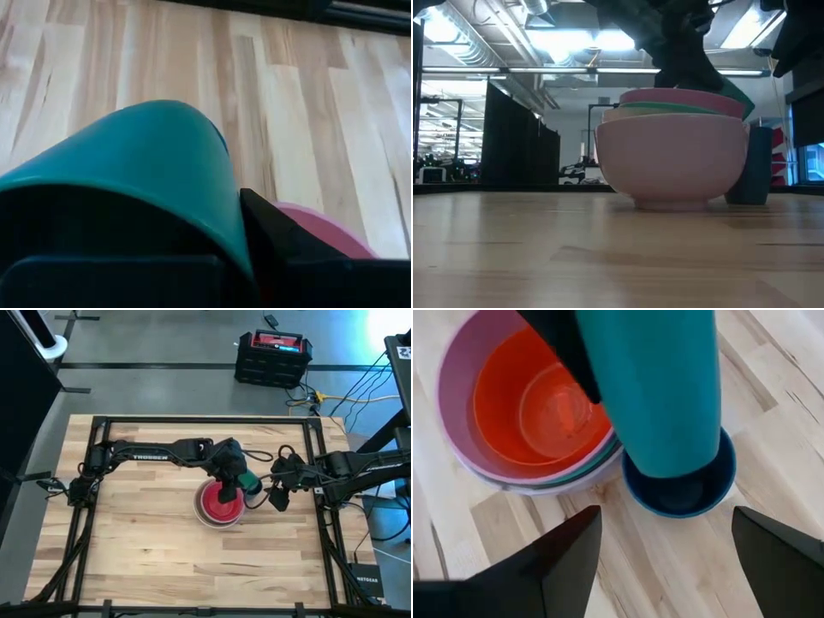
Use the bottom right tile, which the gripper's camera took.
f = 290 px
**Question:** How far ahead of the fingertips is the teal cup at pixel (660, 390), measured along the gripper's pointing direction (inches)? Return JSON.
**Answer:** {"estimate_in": 1.7}

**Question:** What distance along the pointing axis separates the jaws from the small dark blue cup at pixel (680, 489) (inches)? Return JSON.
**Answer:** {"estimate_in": 6.5}

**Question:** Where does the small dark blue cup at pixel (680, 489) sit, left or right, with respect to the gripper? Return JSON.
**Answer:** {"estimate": "right"}

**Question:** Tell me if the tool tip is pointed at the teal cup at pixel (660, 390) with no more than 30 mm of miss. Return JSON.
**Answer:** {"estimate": false}

